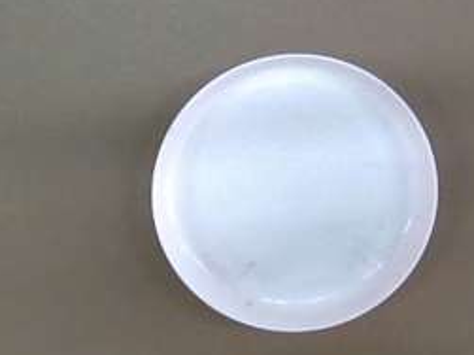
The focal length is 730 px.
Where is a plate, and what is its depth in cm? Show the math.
Pixel: (293, 170)
Endpoints: (152, 193), (437, 193)
Apparent span = 437 - 152 = 285 px
True span ≈ 18.6 cm
Distance = focal length × true span / apparent span = 730 × 18.6 / 285 = 47.6 cm
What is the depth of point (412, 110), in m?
0.486
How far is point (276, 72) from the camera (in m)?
0.465
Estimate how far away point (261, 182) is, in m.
0.485
